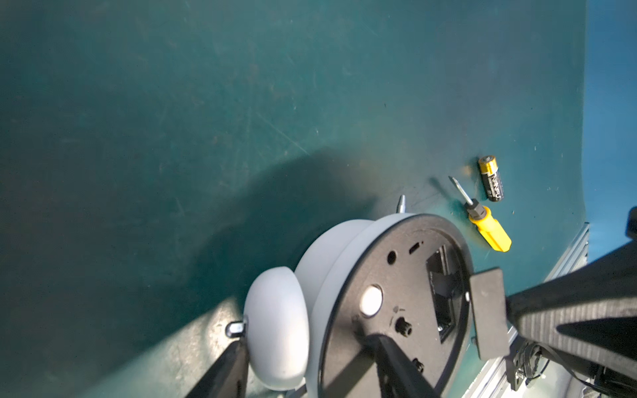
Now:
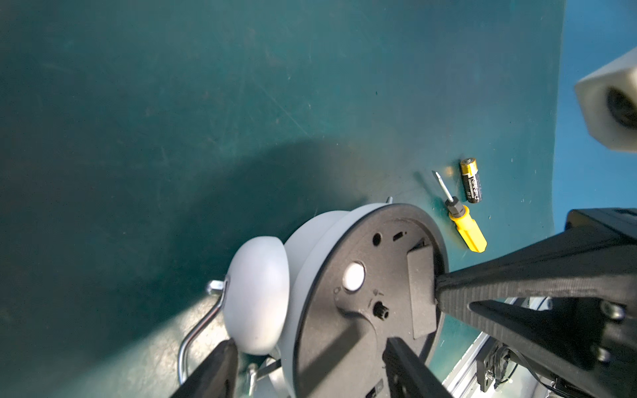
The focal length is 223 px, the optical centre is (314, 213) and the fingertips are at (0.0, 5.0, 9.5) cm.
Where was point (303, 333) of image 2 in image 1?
[325, 362]
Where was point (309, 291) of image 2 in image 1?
[328, 325]
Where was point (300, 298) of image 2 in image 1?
[320, 332]
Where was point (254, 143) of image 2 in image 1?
[264, 178]
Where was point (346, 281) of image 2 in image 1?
[364, 306]
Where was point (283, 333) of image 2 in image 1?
[308, 365]
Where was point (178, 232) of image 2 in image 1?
[198, 276]
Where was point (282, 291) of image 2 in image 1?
[302, 325]
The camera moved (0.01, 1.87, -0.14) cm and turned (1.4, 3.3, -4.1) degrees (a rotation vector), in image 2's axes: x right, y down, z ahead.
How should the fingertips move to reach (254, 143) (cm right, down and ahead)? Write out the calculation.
In image 1: (264, 178)
Lens distortion: small
With the camera's turn undone = (264, 178) rotated by (-1.4, -3.3, 4.1) degrees = (253, 179)
Parallax in y = 179 - 143 = 36 px
Pixels from centre = 179 - 213 = -34 px
Depth = (focal length * move down - pixels from centre * move ahead) / parallax = (223 * 1.87 - (-34) * (-0.14)) / 36 = (417.01 - 4.76) / 36 = 412.25 / 36 = 11.5 cm
Right of the camera ≈ -3.1 cm
Down from the camera ≈ -3.3 cm
Offset = (right, down, depth) - fingertips = (-3.1, -3.3, 11.5) - (0.0, 5.0, 9.5) = (-3.1, -8.3, 2.0) cm
Between the fingers? no
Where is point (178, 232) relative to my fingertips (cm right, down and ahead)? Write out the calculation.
In image 1: (198, 276)
Lens distortion: small
With the camera's turn undone = (198, 276) rotated by (-1.4, -3.3, 4.1) degrees = (176, 275)
Parallax in y = 275 - 232 = 43 px
Pixels from centre = 275 - 213 = 62 px
Depth = (focal length * move down - pixels from centre * move ahead) / parallax = (223 * 1.87 - 62 * (-0.14)) / 43 = (417.01 - (-8.68)) / 43 = 425.69 / 43 = 9.9 cm
Right of the camera = (x - centre x) * depth / focal length = (178 - 314) * 9.9 / 223 = -6.0 cm
Down from the camera = (y - centre y) * depth / focal length = (232 - 213) * 9.9 / 223 = 0.8 cm
Offset = (right, down, depth) - fingertips = (-6.0, 0.8, 9.9) - (0.0, 5.0, 9.5) = (-6.0, -4.2, 0.4) cm
Between the fingers? no
